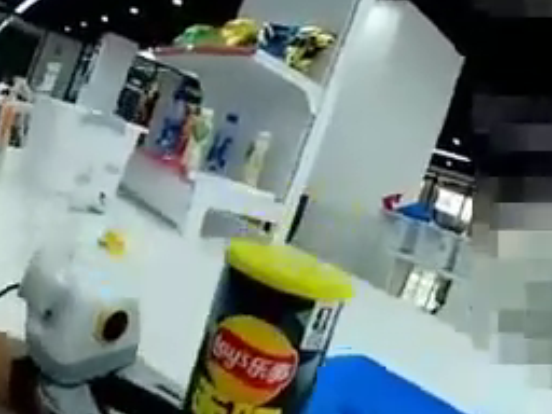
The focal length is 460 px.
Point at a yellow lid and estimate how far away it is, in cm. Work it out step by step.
Position in the image: (281, 266)
Edges: (232, 243), (347, 298)
Apparent span = sqrt((347 - 232)**2 + (298 - 243)**2) = 127 px
Physical span ~ 6.4 cm
Depth = focal length * physical span / apparent span = 460 * 6.4 / 127 = 23.2 cm
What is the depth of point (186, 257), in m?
0.977
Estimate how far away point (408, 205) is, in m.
3.131
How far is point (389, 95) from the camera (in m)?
3.328
